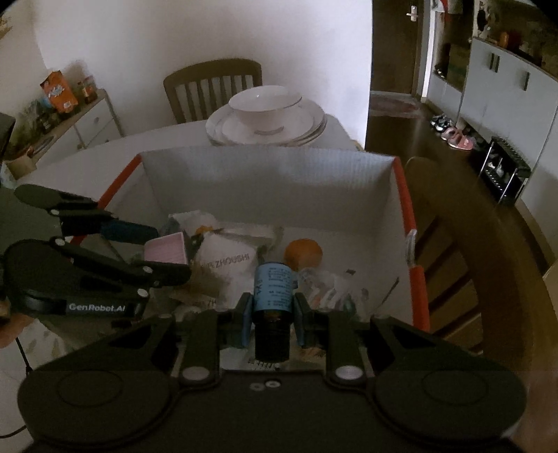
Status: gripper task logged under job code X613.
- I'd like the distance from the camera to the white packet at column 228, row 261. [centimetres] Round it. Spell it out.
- twenty-three centimetres
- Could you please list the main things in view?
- In view are a large open bin with assorted packets and a round orange item inside, two robotic grippers, a table, stacked white dishes, wooden chairs, cabinets and some shoes on the floor.
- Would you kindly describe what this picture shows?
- A robot's wrist camera looks over a table in a home, where a large open container holds assorted items and another robotic arm reaches in from the left.
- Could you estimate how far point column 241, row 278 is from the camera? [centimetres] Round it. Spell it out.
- twenty-two centimetres
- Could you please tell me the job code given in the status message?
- X613
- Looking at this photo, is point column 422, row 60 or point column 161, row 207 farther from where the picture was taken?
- point column 422, row 60
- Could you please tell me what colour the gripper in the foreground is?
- The gripper in the foreground is black.
